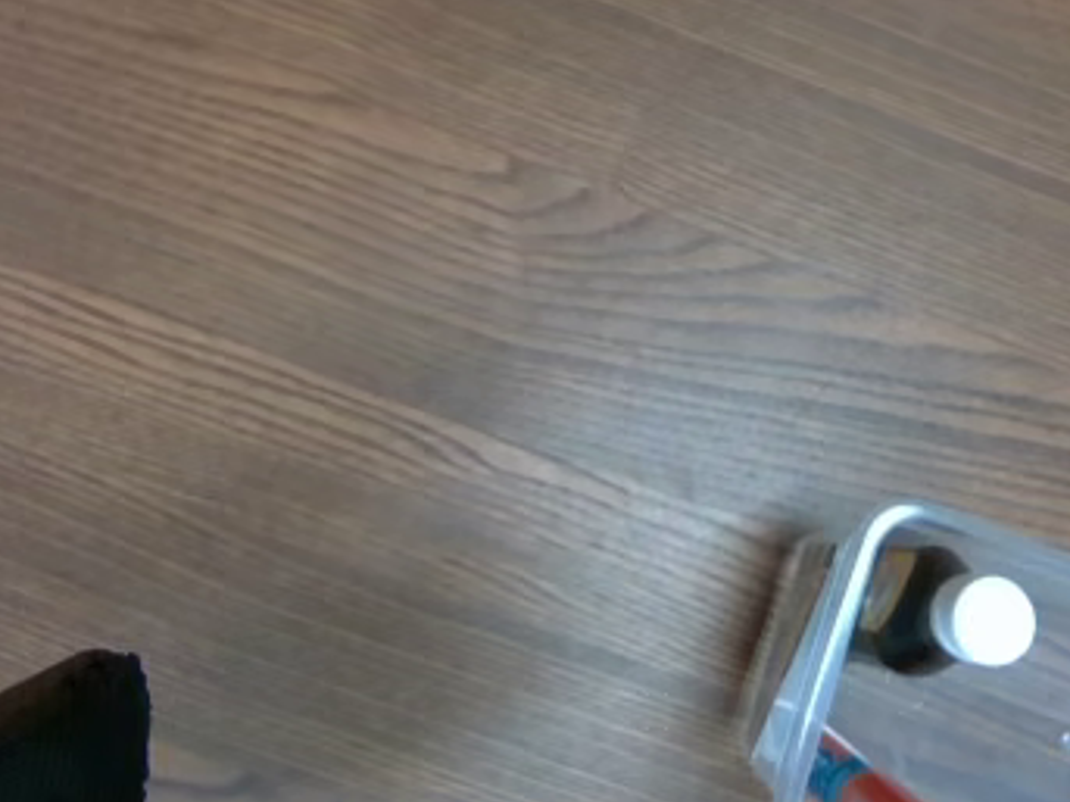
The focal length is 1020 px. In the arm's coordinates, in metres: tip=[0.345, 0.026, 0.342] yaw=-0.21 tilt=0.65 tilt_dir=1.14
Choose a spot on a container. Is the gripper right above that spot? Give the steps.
Container: at (987, 738)
Where the gripper would land: (489, 565)
Gap right in the image: about 0.225 m
Gap up in the image: about -0.077 m
Image right, in the arm's axes = (cos(yaw), sin(yaw)) = (cos(-0.21), sin(-0.21)) = (0.978, -0.208)
Image up, in the arm's axes = (-sin(yaw), cos(yaw)) = (0.208, 0.978)
Move = gap right * image right + gap up * image up = 0.225 * (0.978, -0.208) + (-0.077) * (0.208, 0.978) = (0.204, -0.122) m
Target = tip + move = (0.345, 0.026) + (0.204, -0.122) = (0.549, -0.096) m
Distance to move = sqrt(0.204^2 + (-0.122)^2) = 0.238 m
Lined up (within 0.02 m)? 0.238 >= 0.02, so no
